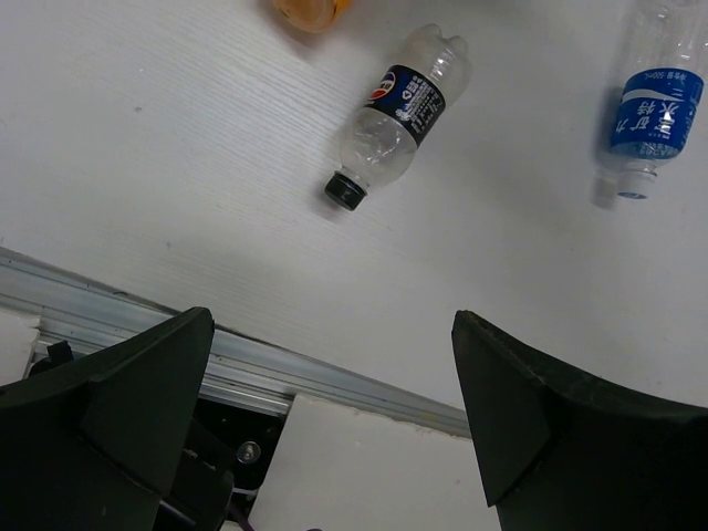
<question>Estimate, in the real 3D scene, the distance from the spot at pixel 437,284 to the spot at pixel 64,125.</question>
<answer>33.0 centimetres</answer>
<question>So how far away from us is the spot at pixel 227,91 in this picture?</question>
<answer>34.1 centimetres</answer>
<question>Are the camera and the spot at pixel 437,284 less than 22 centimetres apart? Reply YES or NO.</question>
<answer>NO</answer>
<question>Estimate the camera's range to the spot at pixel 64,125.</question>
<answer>31.4 centimetres</answer>
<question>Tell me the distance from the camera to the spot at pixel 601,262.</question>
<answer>46.0 centimetres</answer>
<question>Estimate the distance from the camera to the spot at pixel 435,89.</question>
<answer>32.4 centimetres</answer>
